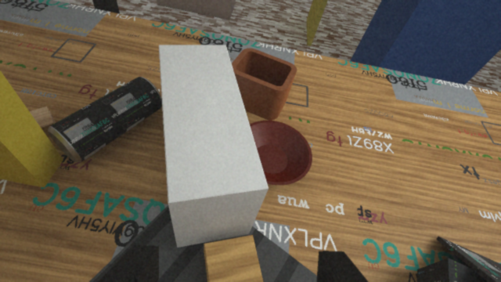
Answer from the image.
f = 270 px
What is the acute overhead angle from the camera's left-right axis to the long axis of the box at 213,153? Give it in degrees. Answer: 77
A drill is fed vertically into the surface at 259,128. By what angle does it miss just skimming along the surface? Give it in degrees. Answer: 49
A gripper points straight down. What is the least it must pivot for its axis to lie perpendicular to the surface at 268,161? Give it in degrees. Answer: 0
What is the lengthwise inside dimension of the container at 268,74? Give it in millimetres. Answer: 75
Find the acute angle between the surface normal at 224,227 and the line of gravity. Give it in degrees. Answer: 90
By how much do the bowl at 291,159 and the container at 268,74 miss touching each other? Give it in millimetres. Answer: 26
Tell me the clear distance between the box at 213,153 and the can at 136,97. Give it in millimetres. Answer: 5
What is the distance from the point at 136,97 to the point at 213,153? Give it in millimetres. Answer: 178
